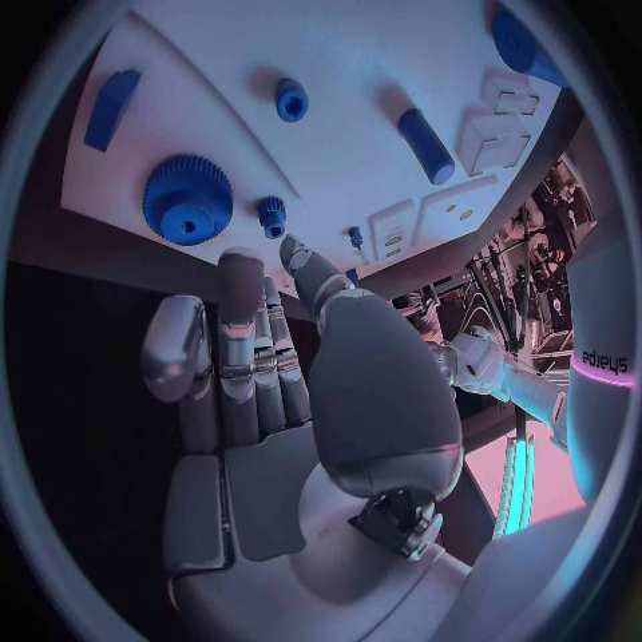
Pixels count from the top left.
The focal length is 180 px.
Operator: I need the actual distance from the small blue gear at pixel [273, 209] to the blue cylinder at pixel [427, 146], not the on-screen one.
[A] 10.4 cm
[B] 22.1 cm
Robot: A
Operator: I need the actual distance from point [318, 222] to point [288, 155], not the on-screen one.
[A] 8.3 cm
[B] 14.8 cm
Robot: A
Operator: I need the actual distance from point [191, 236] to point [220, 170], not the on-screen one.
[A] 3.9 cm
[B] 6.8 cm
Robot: A
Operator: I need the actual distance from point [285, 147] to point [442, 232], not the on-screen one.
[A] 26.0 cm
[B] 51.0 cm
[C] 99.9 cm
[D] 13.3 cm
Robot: A
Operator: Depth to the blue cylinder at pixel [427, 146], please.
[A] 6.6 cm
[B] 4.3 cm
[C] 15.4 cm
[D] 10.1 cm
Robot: A
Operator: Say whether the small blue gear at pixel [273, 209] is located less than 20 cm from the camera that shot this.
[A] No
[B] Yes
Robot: B
